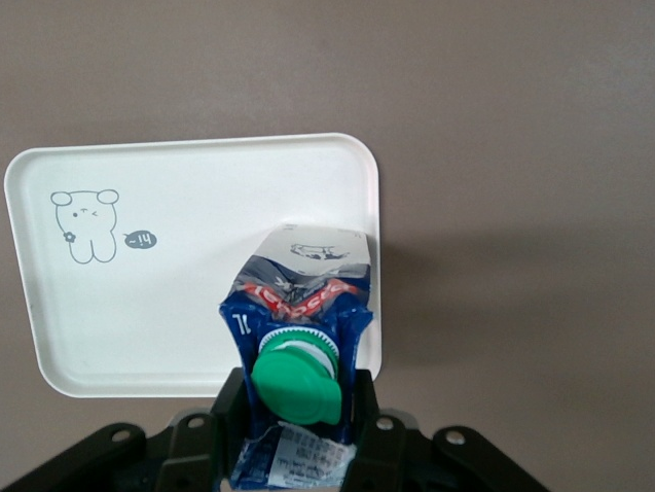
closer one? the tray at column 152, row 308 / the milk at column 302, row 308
Going with the milk.

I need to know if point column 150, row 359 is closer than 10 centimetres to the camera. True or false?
false

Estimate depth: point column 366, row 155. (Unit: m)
That's 0.313 metres.

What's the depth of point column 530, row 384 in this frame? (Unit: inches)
13.6 inches or so.

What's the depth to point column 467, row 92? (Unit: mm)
308 millimetres, roughly.

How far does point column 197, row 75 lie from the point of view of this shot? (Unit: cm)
31.8 centimetres.

